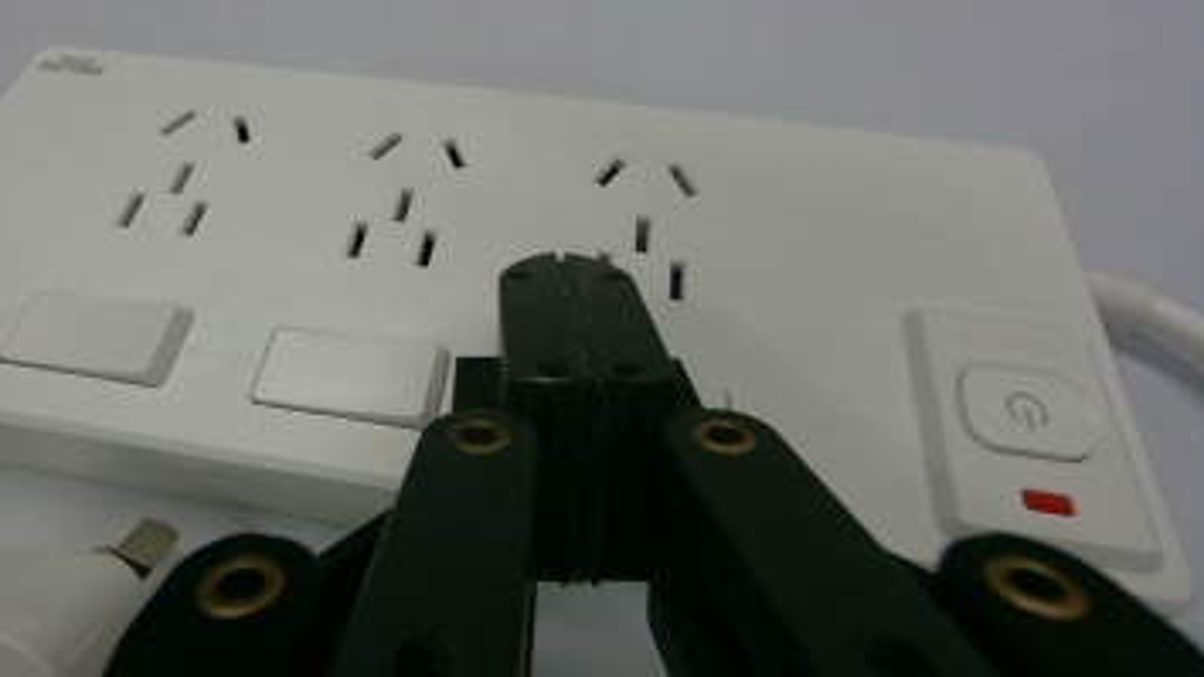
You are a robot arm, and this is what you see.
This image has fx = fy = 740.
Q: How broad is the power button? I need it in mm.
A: about 18 millimeters
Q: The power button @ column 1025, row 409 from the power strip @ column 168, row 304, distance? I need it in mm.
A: about 135 millimeters
